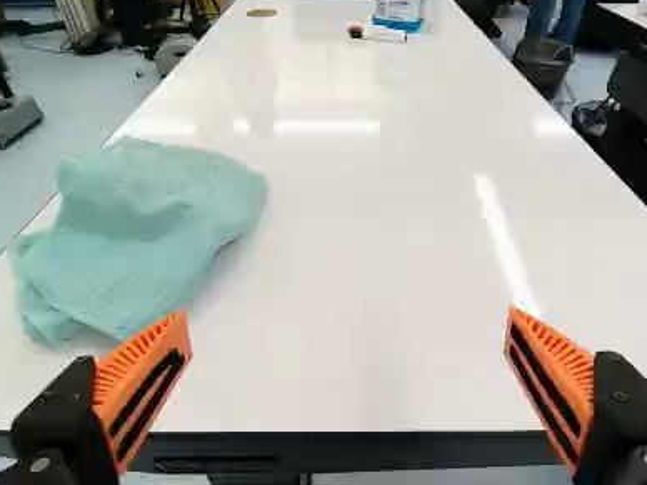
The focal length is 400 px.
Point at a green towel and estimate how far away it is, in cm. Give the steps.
Pixel: (150, 210)
Edge pixels: (62, 206), (200, 288)
Size in pixels = √((200 - 62)² + (288 - 206)²) = 161 px
Real size ≈ 12.4 cm
Depth = focal length × real size / size in pixels = 400 × 12.4 / 161 = 30.8 cm
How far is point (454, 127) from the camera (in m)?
0.51
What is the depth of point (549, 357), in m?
0.14
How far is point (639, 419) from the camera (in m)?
0.11
